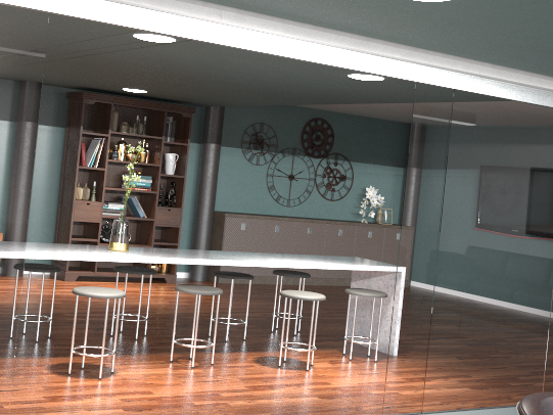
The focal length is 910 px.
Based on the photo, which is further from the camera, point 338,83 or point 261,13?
point 338,83

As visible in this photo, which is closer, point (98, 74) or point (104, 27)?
point (104, 27)

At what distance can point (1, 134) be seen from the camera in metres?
3.62

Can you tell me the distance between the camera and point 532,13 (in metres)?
3.51

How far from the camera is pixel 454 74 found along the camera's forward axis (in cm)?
493

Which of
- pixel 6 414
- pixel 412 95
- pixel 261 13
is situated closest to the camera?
pixel 6 414

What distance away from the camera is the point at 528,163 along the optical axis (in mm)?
5342

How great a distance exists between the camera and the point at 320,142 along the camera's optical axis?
38.5 feet

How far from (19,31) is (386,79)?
306 centimetres

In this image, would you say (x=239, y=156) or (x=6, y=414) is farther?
(x=239, y=156)

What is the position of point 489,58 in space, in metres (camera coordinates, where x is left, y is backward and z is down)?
(-1.12, -4.76, -0.78)

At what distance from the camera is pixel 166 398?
5138 mm

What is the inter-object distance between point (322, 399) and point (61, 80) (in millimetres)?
4733

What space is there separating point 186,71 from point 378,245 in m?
5.64

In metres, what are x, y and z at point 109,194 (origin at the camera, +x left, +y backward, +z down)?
(1.86, -10.10, -0.14)

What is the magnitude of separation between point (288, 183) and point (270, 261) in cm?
508

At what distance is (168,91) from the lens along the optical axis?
889 centimetres

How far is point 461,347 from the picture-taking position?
515 centimetres

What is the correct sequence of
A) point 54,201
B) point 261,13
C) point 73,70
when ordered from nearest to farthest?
point 261,13 < point 73,70 < point 54,201

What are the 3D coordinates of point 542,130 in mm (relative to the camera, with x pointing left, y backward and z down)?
(-1577, -5384, -459)

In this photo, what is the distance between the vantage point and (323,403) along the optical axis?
5398 mm

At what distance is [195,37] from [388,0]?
3.12ft

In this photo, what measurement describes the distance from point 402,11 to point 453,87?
1293 millimetres
